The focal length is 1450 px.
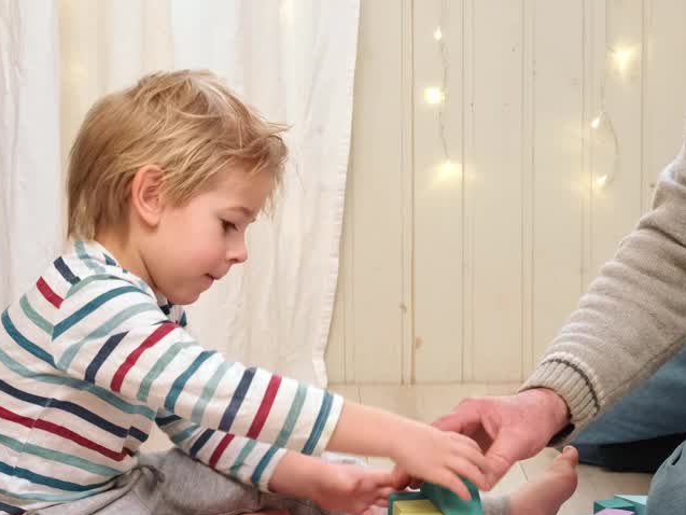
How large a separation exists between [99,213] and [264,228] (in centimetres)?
105

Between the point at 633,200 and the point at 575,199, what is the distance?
11 cm

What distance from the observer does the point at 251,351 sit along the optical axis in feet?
8.87

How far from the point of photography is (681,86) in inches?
109

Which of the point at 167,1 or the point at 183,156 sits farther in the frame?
the point at 167,1

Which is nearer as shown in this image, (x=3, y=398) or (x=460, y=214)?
(x=3, y=398)

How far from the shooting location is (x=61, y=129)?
2679mm

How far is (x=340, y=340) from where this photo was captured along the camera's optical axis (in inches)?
112

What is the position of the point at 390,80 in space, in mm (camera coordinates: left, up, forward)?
(-91, 338, 2776)

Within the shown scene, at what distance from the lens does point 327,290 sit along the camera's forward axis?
9.09ft

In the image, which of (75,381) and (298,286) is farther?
(298,286)

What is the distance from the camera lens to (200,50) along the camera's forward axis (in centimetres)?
263

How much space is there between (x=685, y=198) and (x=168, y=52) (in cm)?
116

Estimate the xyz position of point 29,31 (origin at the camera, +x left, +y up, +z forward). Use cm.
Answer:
(55, 39, 260)

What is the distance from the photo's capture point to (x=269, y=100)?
8.73 feet

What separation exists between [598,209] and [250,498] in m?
1.32

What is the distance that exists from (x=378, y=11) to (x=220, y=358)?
1.42 meters

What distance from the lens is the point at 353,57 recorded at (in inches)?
107

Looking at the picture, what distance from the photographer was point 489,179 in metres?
2.81

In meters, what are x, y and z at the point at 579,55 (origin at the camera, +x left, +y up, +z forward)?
(-0.46, 0.39, 2.78)

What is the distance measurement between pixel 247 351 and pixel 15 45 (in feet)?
2.23
